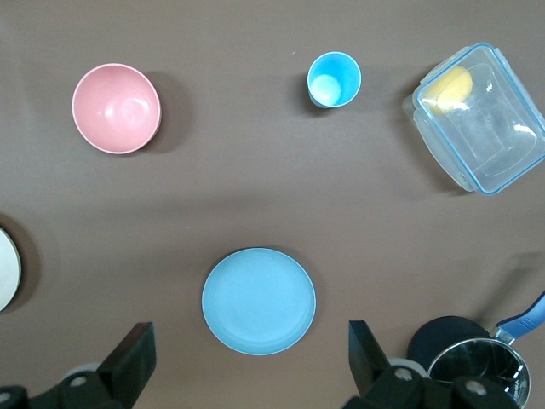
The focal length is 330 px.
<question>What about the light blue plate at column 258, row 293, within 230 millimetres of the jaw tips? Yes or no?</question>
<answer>No</answer>
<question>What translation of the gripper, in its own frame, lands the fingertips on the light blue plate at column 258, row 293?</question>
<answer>Left: 15 millimetres, then down: 149 millimetres, then forward: 421 millimetres</answer>
